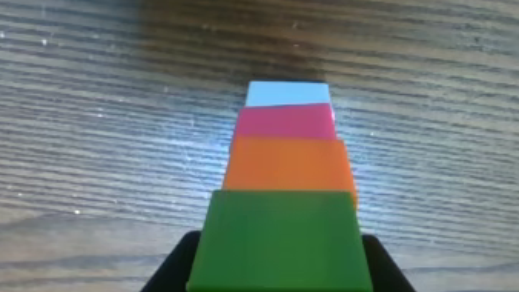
(1) How far past the fingertips, in the pointing direction, is the orange cube at (274, 163)?
Solution: About 2 cm, forward only.
(2) The green cube at (281, 280) — depth?
Solution: I'd say 8 cm.
(3) What is the two-direction offset between the gripper axis and the orange cube at (274, 163)?
Solution: It needs 0 cm left and 1 cm up.
